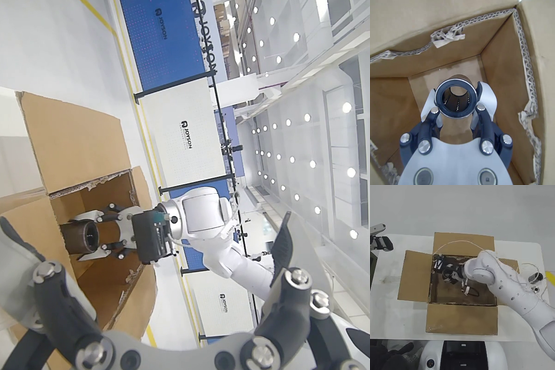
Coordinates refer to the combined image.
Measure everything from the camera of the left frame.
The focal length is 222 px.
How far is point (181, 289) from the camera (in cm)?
372.5
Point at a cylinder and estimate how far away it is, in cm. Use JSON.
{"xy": [82, 235], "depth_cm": 34.5}
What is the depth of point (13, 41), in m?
1.172
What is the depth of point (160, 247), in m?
0.307
